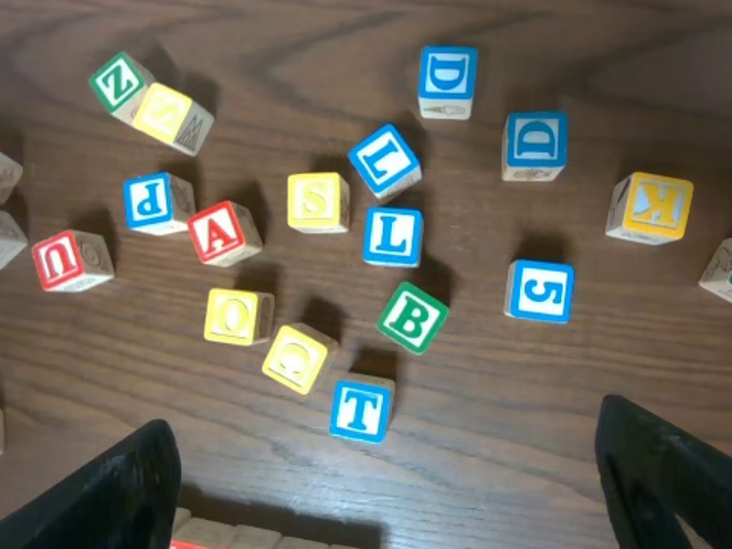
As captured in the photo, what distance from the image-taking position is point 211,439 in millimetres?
312

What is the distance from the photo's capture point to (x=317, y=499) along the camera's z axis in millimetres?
299

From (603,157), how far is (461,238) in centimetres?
9.3

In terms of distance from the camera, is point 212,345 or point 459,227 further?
point 212,345

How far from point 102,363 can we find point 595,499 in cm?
31.4

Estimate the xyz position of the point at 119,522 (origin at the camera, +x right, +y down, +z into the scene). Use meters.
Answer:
(-0.038, 0.039, 0.077)

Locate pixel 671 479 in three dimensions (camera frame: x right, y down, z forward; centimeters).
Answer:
(4.5, 3.0, 7.1)

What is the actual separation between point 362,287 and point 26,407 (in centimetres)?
24.4

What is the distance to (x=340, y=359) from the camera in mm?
301

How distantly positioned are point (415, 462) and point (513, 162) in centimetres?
18.0

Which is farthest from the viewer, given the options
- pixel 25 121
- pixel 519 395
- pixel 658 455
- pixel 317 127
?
pixel 25 121

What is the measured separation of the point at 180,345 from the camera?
12.56 inches

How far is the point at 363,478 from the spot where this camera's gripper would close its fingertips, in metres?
0.218

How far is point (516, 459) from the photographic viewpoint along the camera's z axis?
0.922ft

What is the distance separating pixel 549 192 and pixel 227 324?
201 mm

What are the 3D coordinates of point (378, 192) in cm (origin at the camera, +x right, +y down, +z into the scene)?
(0.7, -4.5, 27.3)

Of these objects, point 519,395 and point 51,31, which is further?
point 51,31

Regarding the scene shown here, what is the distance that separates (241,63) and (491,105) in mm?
164

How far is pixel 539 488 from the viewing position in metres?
0.278

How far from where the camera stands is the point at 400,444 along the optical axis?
0.292 meters

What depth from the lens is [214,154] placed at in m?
0.323

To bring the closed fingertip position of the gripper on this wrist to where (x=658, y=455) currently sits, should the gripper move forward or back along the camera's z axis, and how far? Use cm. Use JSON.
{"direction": "back", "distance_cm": 2.1}

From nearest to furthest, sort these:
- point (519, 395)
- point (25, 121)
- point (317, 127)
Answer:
point (519, 395) → point (317, 127) → point (25, 121)

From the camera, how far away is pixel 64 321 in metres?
0.334

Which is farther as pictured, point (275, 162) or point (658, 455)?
point (275, 162)

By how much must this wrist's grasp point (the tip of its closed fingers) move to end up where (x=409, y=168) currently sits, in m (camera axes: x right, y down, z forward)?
(0.023, -0.092, 0.176)

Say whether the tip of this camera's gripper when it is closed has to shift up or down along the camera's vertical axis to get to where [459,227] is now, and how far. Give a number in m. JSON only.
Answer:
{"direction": "up", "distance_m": 0.062}
